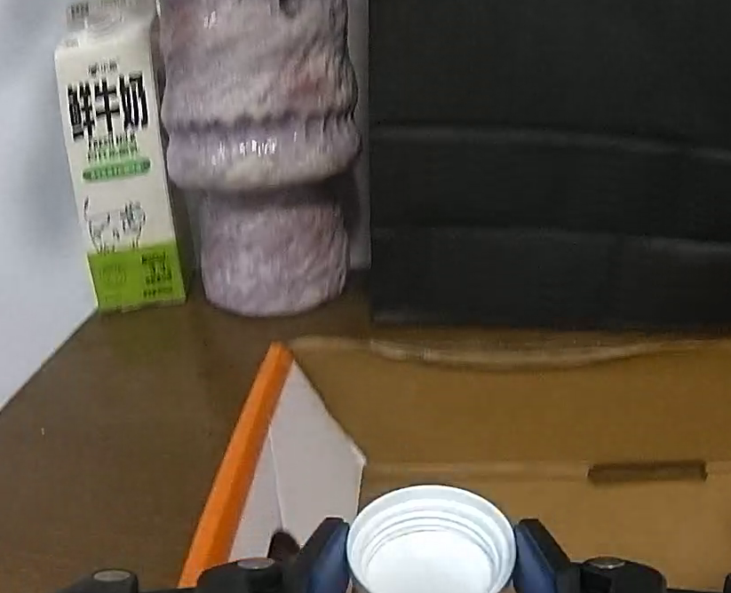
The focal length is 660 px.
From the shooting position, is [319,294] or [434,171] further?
[319,294]

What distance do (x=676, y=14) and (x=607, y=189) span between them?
0.118 m

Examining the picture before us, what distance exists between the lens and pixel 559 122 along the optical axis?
0.376 m

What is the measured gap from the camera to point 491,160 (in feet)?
1.287

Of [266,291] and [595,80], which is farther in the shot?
[266,291]

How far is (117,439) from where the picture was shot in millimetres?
341

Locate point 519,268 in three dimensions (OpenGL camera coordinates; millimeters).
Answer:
(97, 19, -413)

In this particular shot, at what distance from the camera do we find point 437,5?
363mm

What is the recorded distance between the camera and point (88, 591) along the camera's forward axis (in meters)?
0.087

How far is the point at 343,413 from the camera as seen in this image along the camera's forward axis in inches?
10.93

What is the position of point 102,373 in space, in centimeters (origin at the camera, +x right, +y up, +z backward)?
(-17.3, -4.6, -40.9)

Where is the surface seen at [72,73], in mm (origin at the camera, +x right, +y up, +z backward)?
(-208, 161, -418)

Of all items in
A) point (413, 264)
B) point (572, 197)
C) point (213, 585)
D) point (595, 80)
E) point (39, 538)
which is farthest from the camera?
point (413, 264)

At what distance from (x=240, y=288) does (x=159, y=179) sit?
10.0cm

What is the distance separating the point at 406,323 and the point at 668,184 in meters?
0.192

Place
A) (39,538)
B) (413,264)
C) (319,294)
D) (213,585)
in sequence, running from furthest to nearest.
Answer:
(319,294) → (413,264) → (39,538) → (213,585)

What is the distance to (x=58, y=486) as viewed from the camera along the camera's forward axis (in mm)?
307

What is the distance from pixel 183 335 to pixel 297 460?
0.236m

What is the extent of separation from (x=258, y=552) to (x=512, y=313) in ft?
0.906

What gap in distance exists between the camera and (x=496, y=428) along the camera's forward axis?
27.7 cm

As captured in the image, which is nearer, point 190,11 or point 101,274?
point 190,11

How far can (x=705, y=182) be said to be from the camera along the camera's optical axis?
14.48 inches

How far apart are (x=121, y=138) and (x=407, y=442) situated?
305mm
